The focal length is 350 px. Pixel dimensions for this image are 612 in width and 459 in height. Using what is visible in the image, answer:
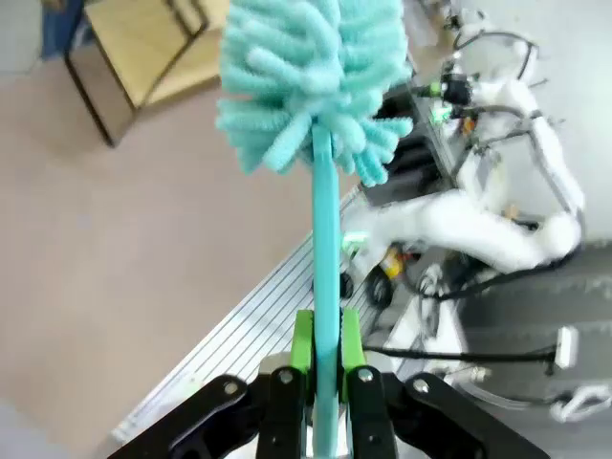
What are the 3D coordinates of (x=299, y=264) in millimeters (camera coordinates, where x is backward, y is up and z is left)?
(-1000, -85, 23)

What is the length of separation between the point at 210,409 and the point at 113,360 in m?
0.514

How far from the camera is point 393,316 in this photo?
3.960ft

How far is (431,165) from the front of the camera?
199.4 centimetres

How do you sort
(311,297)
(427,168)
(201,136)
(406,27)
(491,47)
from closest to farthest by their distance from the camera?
(201,136)
(311,297)
(406,27)
(427,168)
(491,47)

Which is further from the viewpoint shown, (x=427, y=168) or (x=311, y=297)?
(x=427, y=168)

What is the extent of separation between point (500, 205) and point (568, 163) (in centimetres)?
113.9

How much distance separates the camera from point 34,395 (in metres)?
0.375

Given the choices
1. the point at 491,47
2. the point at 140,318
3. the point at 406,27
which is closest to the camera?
the point at 140,318

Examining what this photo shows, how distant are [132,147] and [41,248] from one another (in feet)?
0.782

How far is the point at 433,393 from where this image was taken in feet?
0.323

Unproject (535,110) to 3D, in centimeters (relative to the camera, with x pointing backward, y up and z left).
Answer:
(-77.6, 34.8, -63.8)

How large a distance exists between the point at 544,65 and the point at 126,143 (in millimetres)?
3335

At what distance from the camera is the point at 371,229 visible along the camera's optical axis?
3.484ft

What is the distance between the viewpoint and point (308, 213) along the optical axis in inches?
33.25

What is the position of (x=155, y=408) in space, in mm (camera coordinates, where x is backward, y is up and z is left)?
(-639, -379, 332)

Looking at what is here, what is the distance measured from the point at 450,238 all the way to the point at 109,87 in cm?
85.5

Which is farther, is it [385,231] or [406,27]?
[406,27]

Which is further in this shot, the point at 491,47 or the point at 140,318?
the point at 491,47

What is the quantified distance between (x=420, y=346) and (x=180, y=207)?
1014 millimetres

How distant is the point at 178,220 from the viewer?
605mm

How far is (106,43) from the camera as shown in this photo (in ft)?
1.221

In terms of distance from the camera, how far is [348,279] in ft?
3.330
